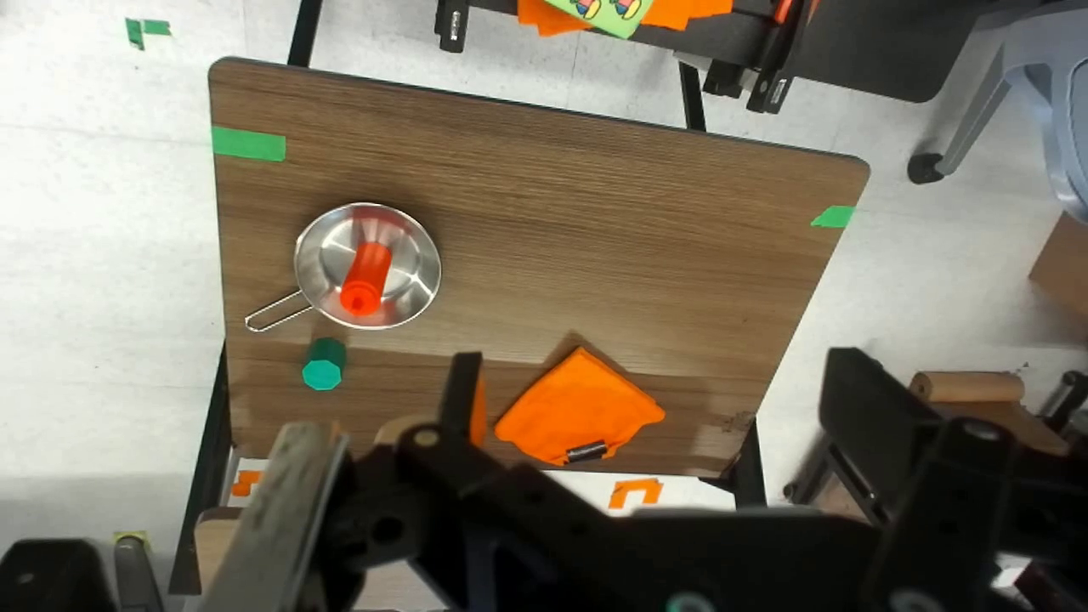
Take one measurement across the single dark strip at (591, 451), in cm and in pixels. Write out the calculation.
Actual size ≈ 5.4 cm
Opposite edges: (566, 459), (607, 447)
Size in the image = √((607 - 566)² + (459 - 447)²) = 43 px
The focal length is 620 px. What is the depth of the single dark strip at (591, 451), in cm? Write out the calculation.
Distance from the camera = focal length × actual size / size in the image = 620 × 5.4 / 43 = 77.9 cm
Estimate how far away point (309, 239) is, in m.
0.587
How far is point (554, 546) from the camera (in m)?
0.083
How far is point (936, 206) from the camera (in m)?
1.518
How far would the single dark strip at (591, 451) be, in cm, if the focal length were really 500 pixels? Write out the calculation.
Distance from the camera = focal length × actual size / size in the image = 500 × 5.4 / 43 = 62.8 cm
